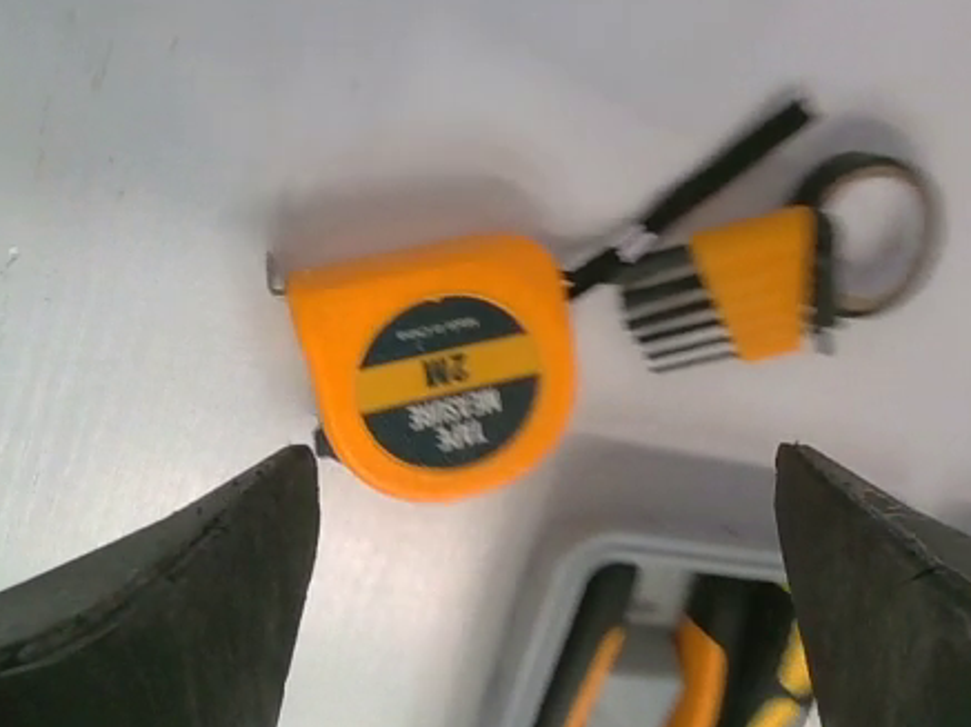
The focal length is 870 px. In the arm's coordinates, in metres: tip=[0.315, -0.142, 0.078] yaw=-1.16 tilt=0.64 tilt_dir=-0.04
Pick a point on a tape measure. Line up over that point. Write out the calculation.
Tape measure: pixel (441, 350)
Going straight down, the gripper lands at: (481, 383)
Offset right in the picture: about -0.008 m
Offset up in the picture: about 0.008 m
Picture right, in the arm's axes = (cos(yaw), sin(yaw)) = (cos(-1.16), sin(-1.16)) = (0.399, -0.917)
Picture up, in the arm's axes = (-sin(yaw), cos(yaw)) = (0.917, 0.399)
Move = offset right * picture right + offset up * picture up = -0.008 * (0.399, -0.917) + 0.008 * (0.917, 0.399) = (0.004, 0.011) m
Goal = tip + move = (0.315, -0.142) + (0.004, 0.011) = (0.319, -0.131) m
Length of the move = sqrt(0.004^2 + 0.011^2) = 0.012 m
Lined up before moving (within 0.02 m)? 0.012 < 0.02, so yes
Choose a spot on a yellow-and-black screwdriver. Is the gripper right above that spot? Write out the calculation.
Yellow-and-black screwdriver: pixel (765, 694)
Going straight down, the gripper lands at: (481, 383)
Offset right in the picture: about 0.076 m
Offset up in the picture: about -0.100 m
Picture right, in the arm's axes = (cos(yaw), sin(yaw)) = (cos(-1.16), sin(-1.16)) = (0.399, -0.917)
Picture up, in the arm's axes = (-sin(yaw), cos(yaw)) = (0.917, 0.399)
Move = offset right * picture right + offset up * picture up = 0.076 * (0.399, -0.917) + (-0.100) * (0.917, 0.399) = (-0.061, -0.110) m
Goal = tip + move = (0.315, -0.142) + (-0.061, -0.110) = (0.254, -0.252) m
Length of the move = sqrt((-0.061)^2 + (-0.110)^2) = 0.126 m
Lined up (within 0.02 m)? 0.126 >= 0.02, so no
